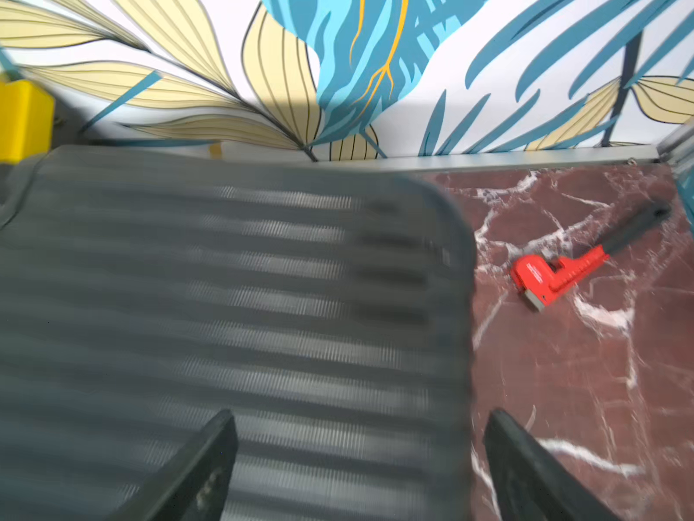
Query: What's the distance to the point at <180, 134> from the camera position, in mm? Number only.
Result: 437
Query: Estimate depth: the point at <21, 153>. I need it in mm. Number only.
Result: 324
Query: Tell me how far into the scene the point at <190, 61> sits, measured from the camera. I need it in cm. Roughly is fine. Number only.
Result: 34
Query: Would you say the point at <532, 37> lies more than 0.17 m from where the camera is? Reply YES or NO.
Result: YES
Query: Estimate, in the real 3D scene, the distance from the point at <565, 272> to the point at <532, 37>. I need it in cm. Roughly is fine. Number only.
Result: 24
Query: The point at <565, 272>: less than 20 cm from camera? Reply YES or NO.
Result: NO
